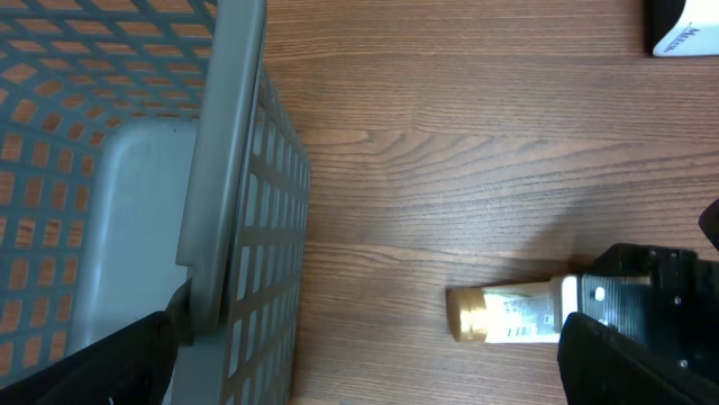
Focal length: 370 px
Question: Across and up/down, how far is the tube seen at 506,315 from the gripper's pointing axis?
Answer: The alignment correction needed for the tube seen at 506,315 in gripper coordinates is 4.9 inches right and 6.0 inches down.

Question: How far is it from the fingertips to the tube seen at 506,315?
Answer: The fingertips are 10.2 inches from the tube seen at 506,315.

